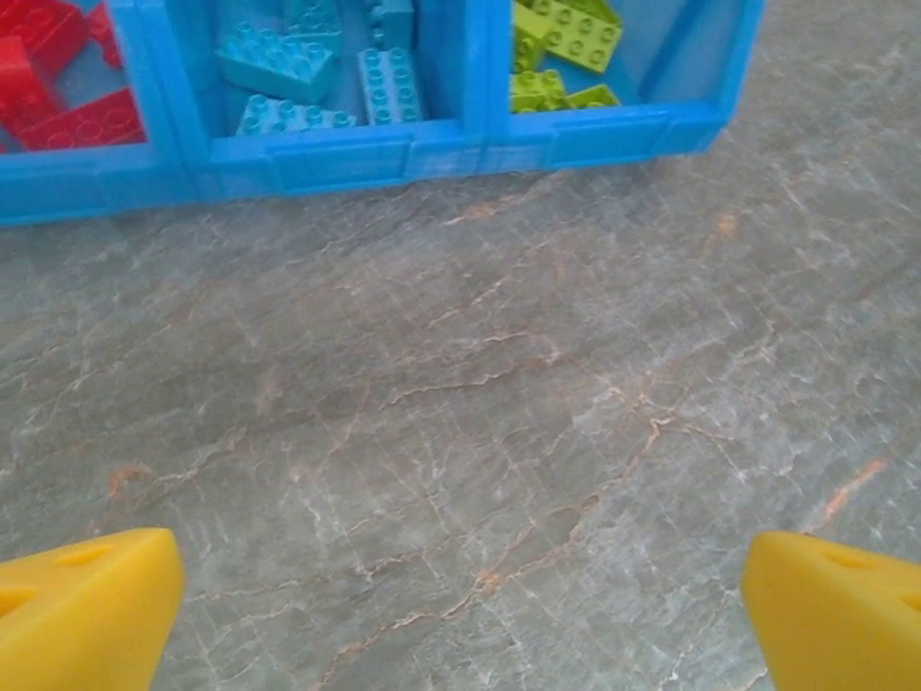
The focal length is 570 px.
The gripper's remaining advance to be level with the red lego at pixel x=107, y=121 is 260 mm.
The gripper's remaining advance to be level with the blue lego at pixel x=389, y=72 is 321 mm.
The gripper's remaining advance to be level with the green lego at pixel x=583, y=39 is 379 mm.
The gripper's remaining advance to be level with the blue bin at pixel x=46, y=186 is 201 mm.
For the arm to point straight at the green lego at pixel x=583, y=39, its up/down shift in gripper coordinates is 94 mm up.
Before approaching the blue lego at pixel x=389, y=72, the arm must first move 46 mm left and 73 mm up.
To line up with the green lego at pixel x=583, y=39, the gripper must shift right.
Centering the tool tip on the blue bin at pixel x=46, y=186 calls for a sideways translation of 198 mm left.
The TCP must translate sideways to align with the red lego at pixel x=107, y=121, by 196 mm left.
